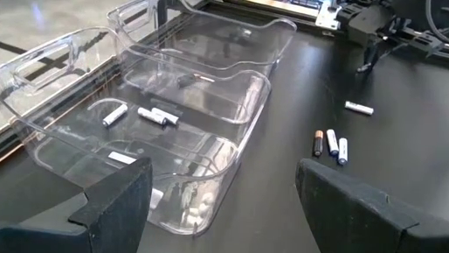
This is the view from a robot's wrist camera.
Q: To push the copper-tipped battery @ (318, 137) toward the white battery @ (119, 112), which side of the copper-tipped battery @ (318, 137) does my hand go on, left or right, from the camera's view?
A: Right.
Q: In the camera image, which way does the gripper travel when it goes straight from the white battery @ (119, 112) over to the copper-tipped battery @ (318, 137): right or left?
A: Right.
